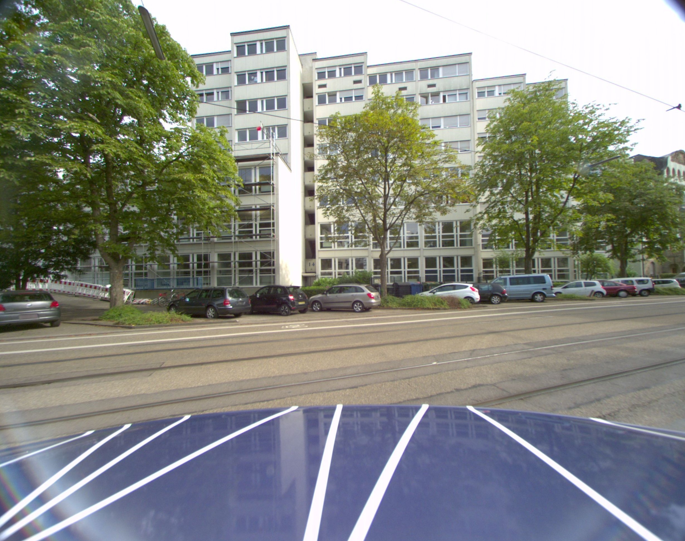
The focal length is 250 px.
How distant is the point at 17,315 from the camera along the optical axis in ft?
28.3

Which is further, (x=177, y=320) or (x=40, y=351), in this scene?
(x=177, y=320)

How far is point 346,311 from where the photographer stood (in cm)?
1275

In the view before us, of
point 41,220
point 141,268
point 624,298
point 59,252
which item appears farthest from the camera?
point 141,268

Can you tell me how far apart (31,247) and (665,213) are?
43.2 meters

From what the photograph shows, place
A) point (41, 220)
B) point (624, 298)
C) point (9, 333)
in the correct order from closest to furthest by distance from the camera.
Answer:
point (9, 333) → point (41, 220) → point (624, 298)

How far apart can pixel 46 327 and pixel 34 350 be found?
5278 mm

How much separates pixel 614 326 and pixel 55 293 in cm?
3435

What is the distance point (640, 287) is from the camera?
74.5ft

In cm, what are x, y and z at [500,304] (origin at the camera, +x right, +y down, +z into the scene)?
(1016, 222, 1637)

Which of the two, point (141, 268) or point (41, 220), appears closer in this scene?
point (41, 220)

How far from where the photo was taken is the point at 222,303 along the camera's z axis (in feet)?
35.5

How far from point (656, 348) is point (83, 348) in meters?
15.8

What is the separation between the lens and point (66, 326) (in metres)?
10.5

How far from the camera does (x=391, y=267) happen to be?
32428 millimetres

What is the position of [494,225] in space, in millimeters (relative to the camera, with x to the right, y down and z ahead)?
(14766, -4402, 24982)

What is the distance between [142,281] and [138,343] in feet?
50.4

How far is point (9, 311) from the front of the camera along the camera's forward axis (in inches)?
334

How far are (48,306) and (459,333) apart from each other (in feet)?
50.4

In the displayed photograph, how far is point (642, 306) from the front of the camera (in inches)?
754

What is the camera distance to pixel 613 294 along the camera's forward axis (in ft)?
68.3

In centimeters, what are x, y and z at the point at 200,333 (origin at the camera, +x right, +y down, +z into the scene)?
(-509, 226, 896)

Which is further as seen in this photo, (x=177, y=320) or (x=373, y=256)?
(x=373, y=256)
